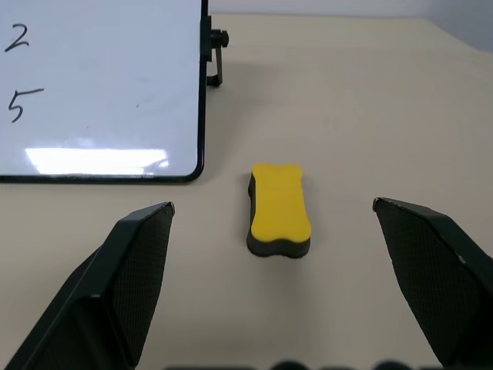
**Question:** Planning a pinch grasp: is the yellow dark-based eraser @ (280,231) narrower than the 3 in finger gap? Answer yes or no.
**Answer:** Yes.

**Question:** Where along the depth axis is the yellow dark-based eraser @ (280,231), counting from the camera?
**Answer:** 0.180 m.

